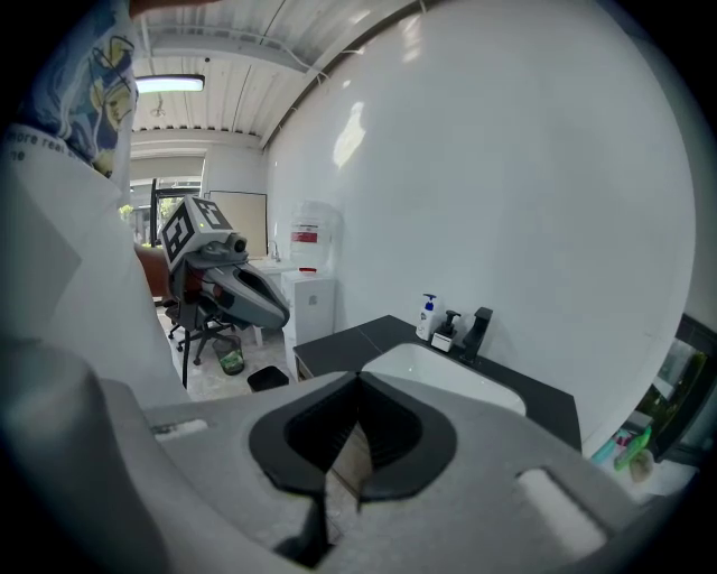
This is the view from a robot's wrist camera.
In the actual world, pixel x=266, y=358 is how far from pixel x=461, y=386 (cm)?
150.6 cm
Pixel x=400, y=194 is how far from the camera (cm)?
65.5 cm
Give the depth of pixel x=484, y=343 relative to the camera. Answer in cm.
48.2 cm
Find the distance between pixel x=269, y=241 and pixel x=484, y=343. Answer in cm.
264.1 cm
